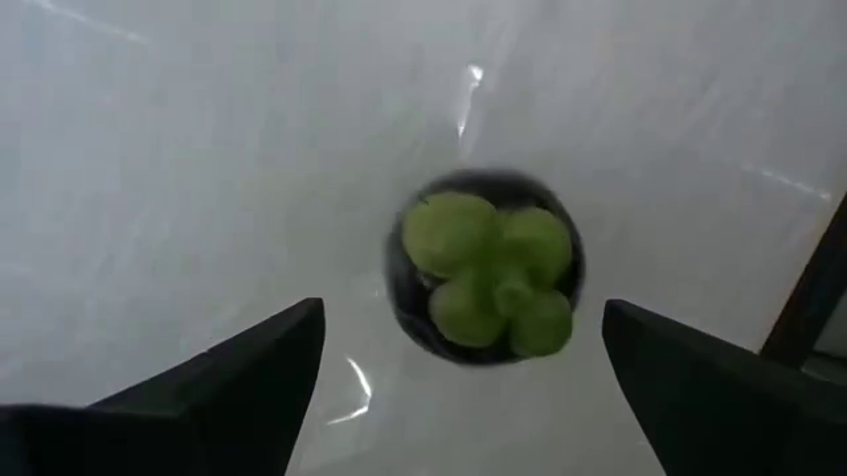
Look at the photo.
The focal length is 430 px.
Quick one: lateral offset from the jaws to the dark round fruit at (483, 280)? Report lengths in centimetres.
Right 0.7 cm
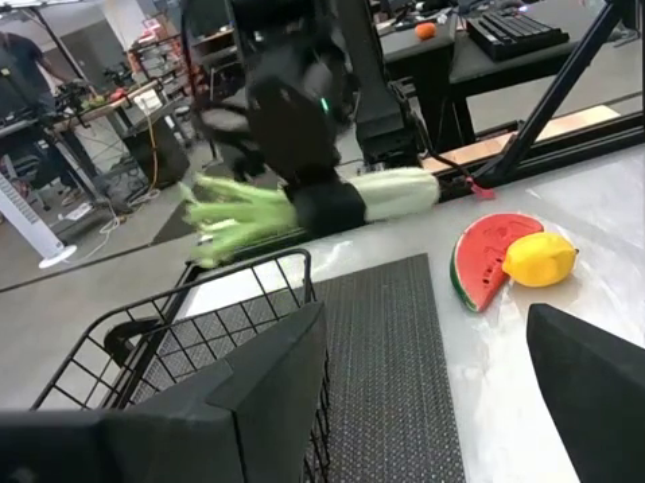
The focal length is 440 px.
Quick one: lateral offset from the jaws to the celery at (385, 195)? Report lengths in centimetres.
Left 1.4 cm
